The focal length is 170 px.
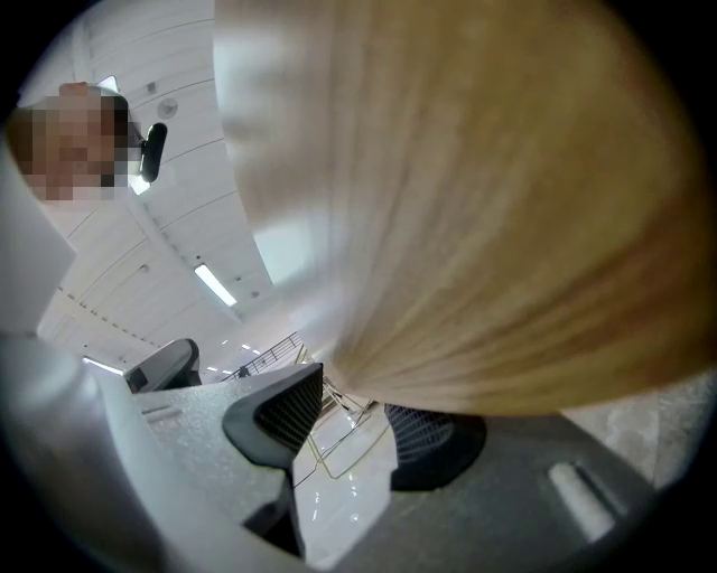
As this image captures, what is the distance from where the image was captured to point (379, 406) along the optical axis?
0.987 meters

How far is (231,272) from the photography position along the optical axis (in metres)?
2.599

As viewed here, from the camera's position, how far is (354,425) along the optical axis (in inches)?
38.09

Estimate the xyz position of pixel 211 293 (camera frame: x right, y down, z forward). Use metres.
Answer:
(-2.616, 0.186, 2.520)

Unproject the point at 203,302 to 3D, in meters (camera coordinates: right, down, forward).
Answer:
(-2.810, 0.355, 2.493)

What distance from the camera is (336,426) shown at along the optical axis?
1.214 metres

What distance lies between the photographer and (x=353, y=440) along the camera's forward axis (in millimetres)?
746

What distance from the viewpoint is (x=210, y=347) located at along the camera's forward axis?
3.302m

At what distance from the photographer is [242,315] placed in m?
3.515

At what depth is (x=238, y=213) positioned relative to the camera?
2028 mm

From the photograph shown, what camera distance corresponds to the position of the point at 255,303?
360.8 cm

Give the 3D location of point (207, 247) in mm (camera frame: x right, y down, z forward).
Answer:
(-2179, -528, 2002)
